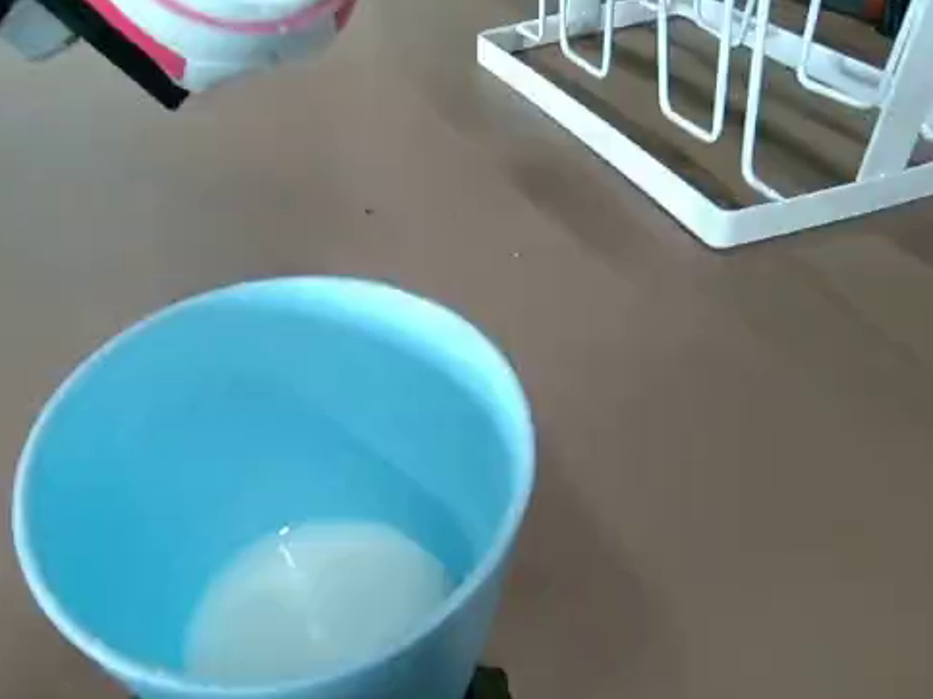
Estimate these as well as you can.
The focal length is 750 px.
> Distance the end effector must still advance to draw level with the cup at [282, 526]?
Approximately 15 mm.
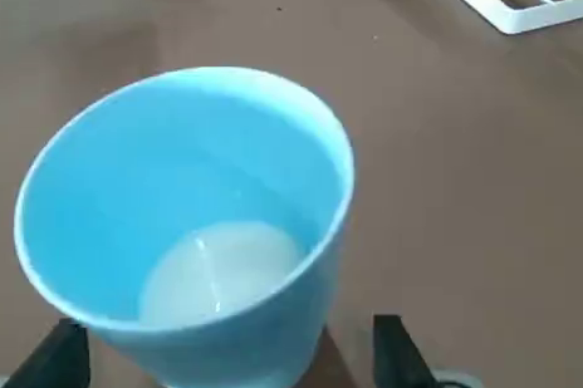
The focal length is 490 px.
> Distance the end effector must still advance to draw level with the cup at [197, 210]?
Approximately 12 mm.
